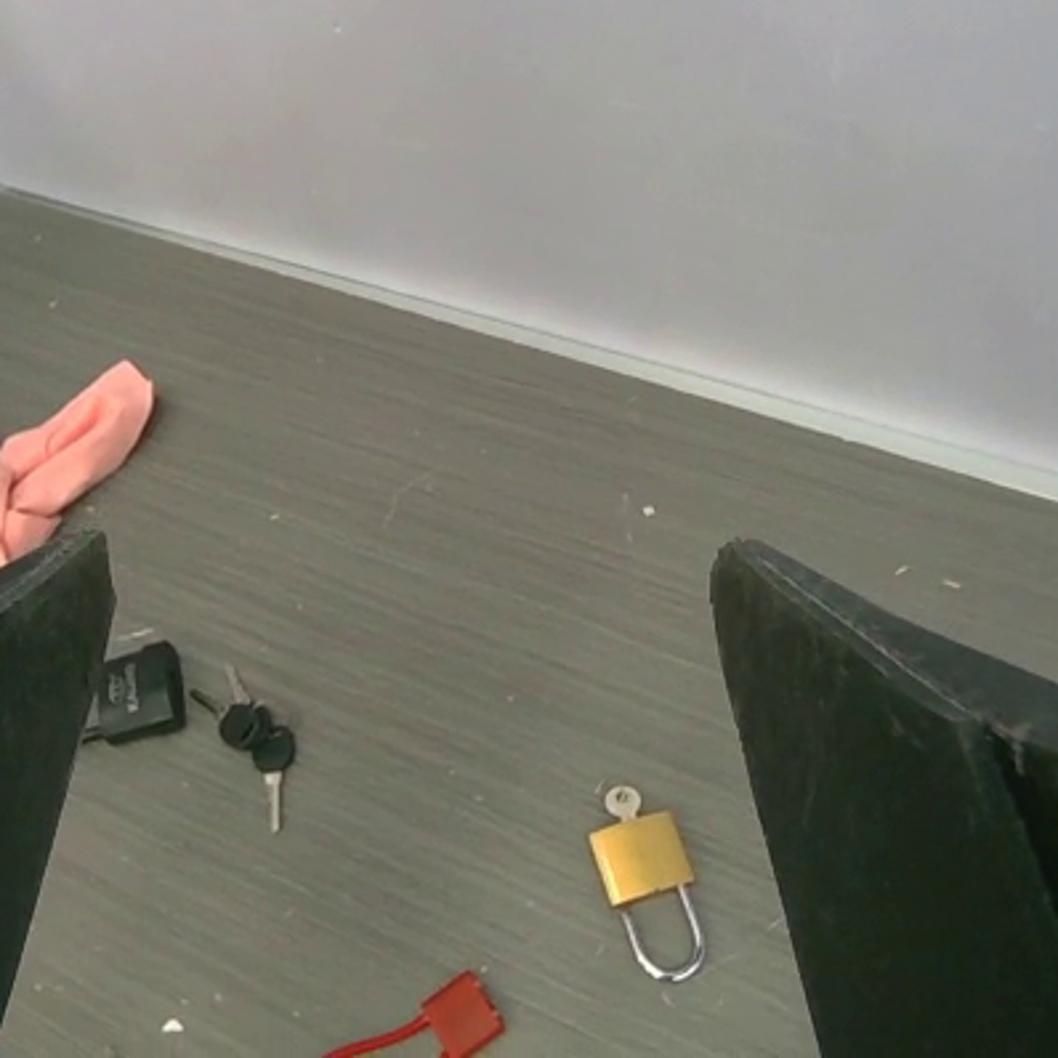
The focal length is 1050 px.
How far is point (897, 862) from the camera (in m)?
0.09
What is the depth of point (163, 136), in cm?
86.4
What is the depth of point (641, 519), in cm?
71.0
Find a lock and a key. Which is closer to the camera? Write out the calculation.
Lock: at (641, 859), depth: about 56.8 cm
Key: at (275, 750), depth: about 63.8 cm
Depths: 56.8 < 63.8
Answer: lock
